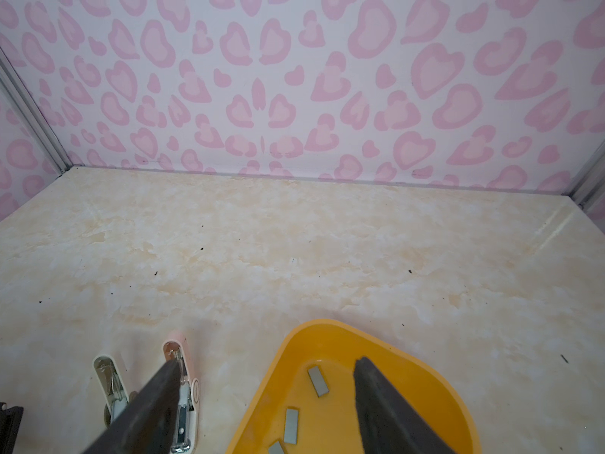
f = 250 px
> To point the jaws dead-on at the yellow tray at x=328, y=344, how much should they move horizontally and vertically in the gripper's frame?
right: 7.3 cm, down: 14.6 cm
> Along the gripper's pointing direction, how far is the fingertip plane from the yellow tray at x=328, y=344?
13.3 cm
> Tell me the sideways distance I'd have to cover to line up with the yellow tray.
right: 7.3 cm
